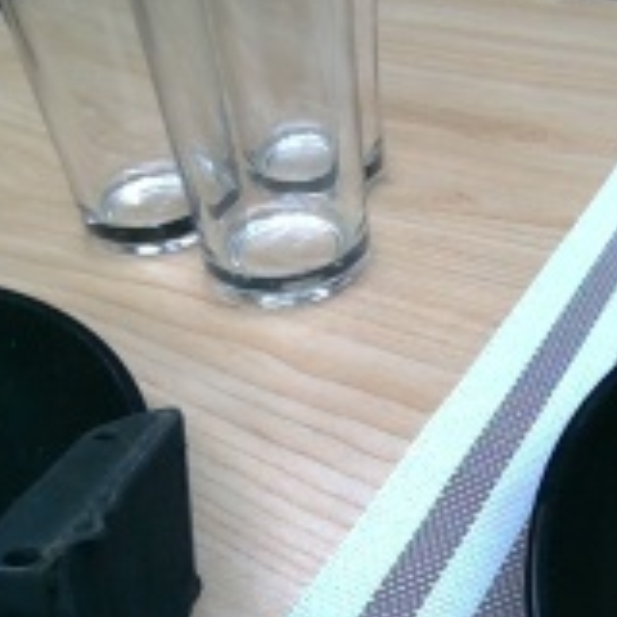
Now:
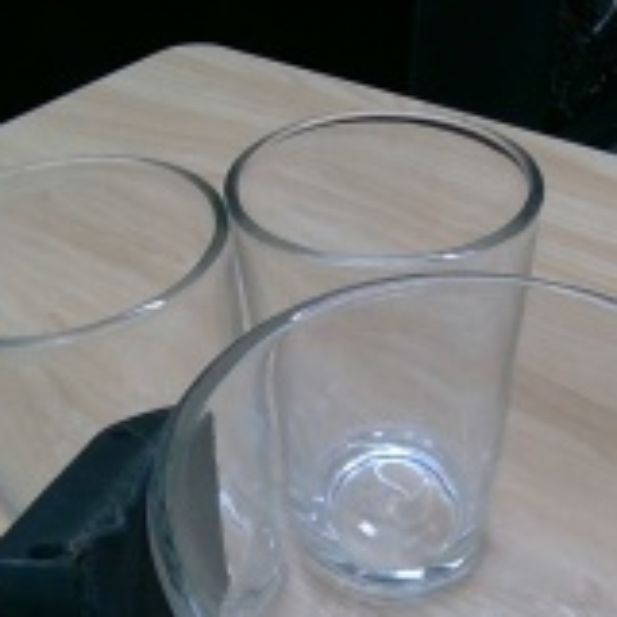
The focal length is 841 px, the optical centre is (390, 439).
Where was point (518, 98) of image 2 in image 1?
hidden
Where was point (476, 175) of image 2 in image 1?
out of view
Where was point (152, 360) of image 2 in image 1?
out of view
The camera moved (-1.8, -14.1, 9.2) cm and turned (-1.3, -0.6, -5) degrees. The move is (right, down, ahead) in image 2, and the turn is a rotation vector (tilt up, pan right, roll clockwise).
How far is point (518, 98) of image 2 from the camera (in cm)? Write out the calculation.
In image 1: hidden, so can't triangulate
Depth by eye: about 141.4 cm
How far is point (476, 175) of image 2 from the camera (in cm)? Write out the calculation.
In image 1: out of view, so can't triangulate
Depth by eye: about 18.2 cm
